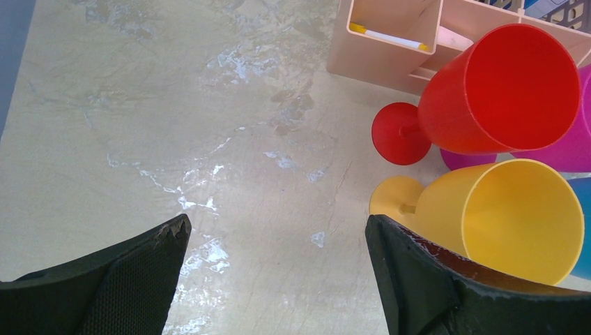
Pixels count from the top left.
1. In a Cartesian frame with y pointing up over the image, would subtracting the y of the yellow cup @ (497, 211) from the y of the red cup @ (501, 97) give a positive or negative number?
positive
2. Would pulling the red cup @ (501, 97) to the left bring it closer to the centre of the photo?
yes
